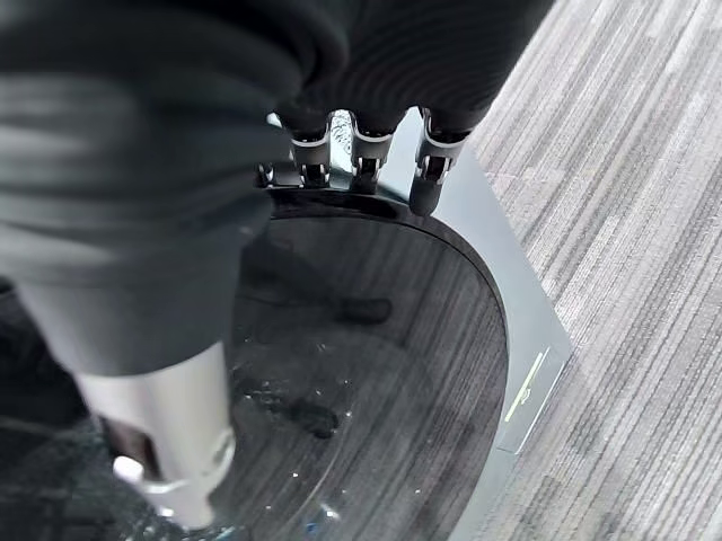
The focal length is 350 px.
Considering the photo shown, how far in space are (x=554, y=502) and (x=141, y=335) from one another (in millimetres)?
612

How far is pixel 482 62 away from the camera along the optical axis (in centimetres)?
7.1

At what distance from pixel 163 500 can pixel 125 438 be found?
2.6 centimetres

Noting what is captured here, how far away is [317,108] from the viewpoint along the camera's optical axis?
3.26 inches

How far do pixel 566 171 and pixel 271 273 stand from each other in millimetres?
719

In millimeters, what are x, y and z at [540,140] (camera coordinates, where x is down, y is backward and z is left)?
(-303, -730, -408)

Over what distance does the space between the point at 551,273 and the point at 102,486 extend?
0.659m

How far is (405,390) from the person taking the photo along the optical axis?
0.249 metres

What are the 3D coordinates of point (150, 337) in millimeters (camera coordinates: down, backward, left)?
(9, -62, 33)

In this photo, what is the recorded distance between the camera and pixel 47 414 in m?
0.139

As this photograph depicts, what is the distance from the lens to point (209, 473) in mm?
91

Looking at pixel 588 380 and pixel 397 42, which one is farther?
pixel 588 380

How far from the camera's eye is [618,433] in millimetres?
478

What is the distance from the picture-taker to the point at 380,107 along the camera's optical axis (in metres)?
0.083

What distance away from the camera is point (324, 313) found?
18.5cm

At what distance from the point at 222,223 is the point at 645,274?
2.195 ft

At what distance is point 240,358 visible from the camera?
0.587 ft

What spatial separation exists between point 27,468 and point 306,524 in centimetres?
17.0

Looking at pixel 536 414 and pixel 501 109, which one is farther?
pixel 501 109

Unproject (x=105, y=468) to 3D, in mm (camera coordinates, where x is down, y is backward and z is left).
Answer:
(82, -162, 108)

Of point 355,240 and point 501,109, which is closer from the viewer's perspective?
point 355,240

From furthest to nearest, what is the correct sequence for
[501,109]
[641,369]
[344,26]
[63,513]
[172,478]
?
[501,109] > [641,369] > [63,513] > [172,478] > [344,26]

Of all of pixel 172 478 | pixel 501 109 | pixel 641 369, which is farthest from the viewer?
pixel 501 109
